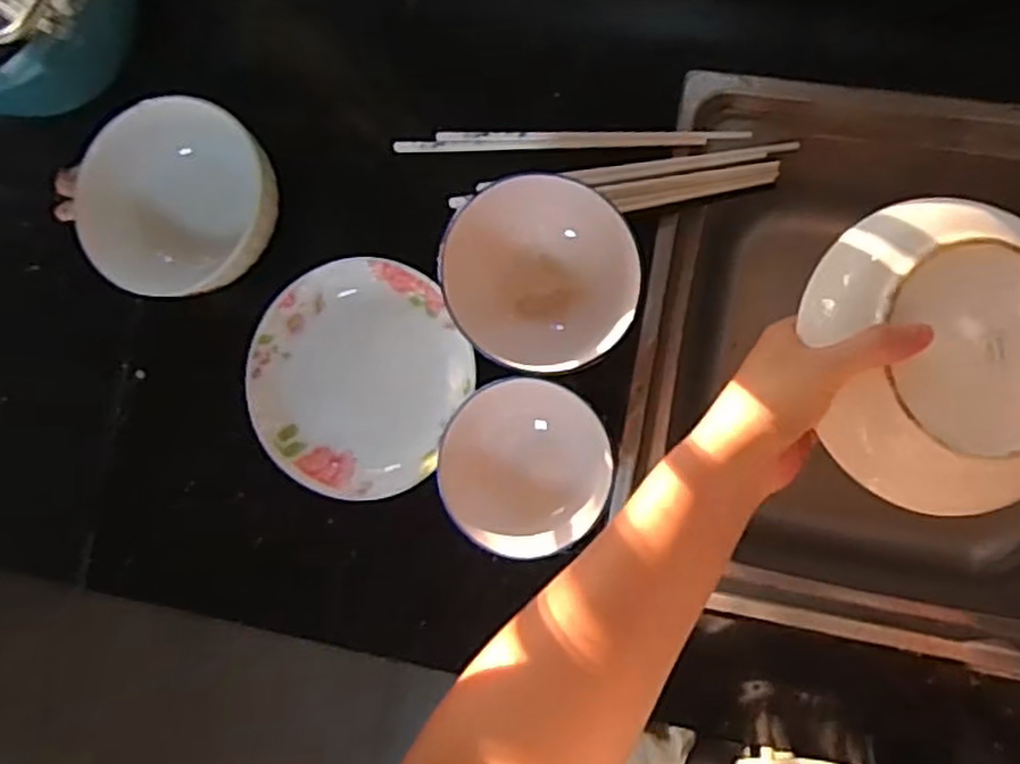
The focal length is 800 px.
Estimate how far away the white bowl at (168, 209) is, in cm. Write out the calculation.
Edges: (55, 210), (278, 210)
Actual span ≈ 17.2 cm
Span in pixels = 278 − 55 = 223 px
Distance from the camera = focal length × actual span ÷ span in pixels = 800 × 17.2 ÷ 223 = 61.7 cm
